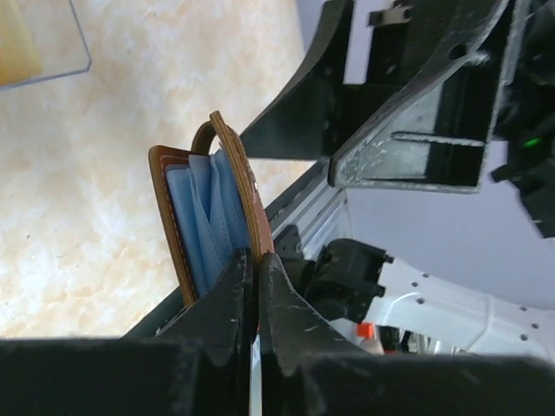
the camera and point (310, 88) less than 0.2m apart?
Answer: no
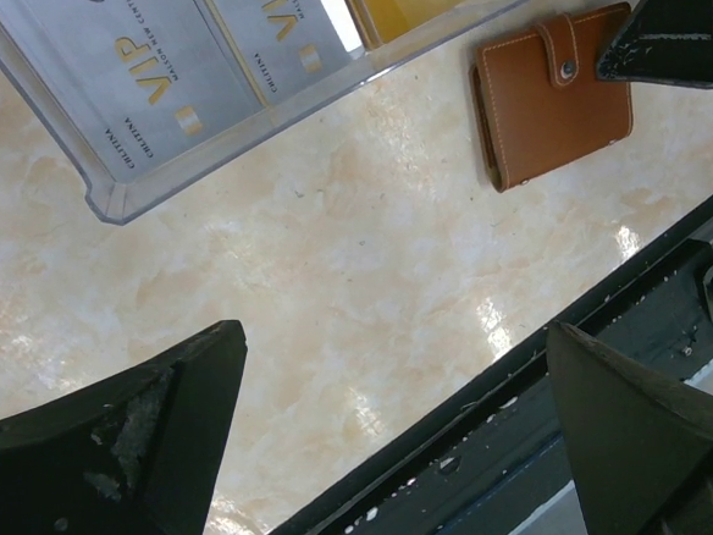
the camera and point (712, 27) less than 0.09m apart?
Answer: no
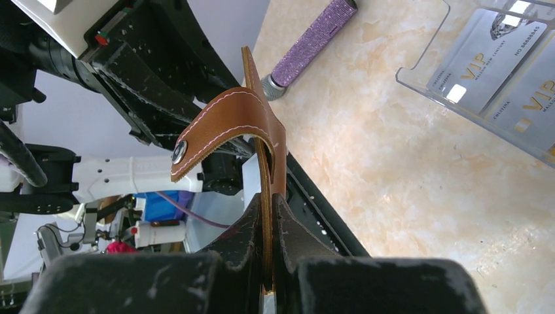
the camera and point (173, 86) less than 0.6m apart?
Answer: yes
